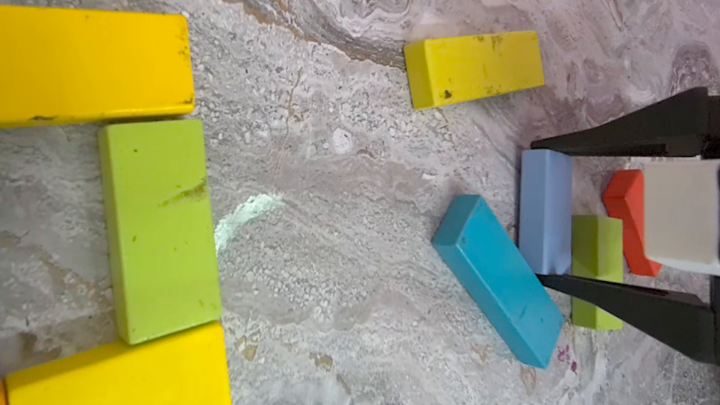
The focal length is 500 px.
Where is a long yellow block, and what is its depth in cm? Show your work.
Location: (460, 69)
Edges: (470, 36), (479, 97)
Size in pixels = √((479 − 470)² + (97 − 36)²) = 62 px
Real size ≈ 2.8 cm
Distance from the camera = focal length × real size ÷ size in pixels = 500 × 2.8 ÷ 62 = 22.6 cm
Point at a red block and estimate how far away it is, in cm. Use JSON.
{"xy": [624, 190], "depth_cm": 31.4}
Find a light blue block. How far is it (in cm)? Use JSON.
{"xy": [545, 181], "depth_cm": 26.1}
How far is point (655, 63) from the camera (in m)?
0.381
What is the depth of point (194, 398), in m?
0.153
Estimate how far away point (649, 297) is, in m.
0.220
